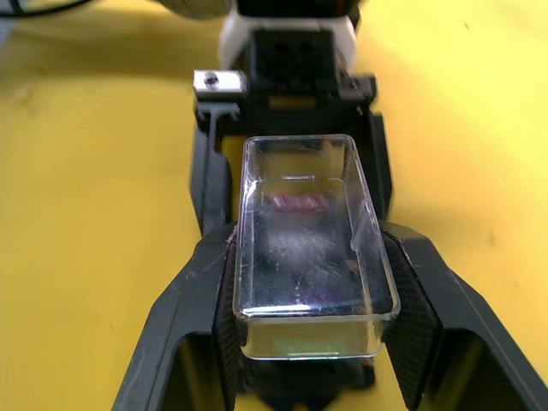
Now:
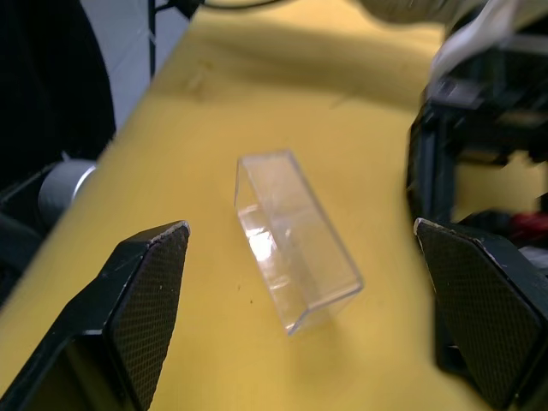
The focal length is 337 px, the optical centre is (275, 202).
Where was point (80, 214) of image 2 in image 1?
out of view
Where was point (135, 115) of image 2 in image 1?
out of view
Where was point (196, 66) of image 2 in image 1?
[24, 73]
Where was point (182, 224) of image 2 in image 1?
on the gripper
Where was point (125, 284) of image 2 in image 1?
on the gripper
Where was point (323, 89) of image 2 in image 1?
[174, 74]
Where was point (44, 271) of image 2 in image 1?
out of view
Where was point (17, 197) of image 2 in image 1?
out of view
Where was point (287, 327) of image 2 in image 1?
hidden
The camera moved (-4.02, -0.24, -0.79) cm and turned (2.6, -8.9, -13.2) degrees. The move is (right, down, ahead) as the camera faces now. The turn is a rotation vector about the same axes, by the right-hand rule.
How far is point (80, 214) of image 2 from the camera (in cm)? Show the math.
Match in image 1: out of view, so can't triangulate
Depth by eye ≈ 14.9 cm
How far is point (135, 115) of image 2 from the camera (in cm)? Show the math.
Match in image 1: out of view, so can't triangulate
Depth by eye ≈ 18.6 cm
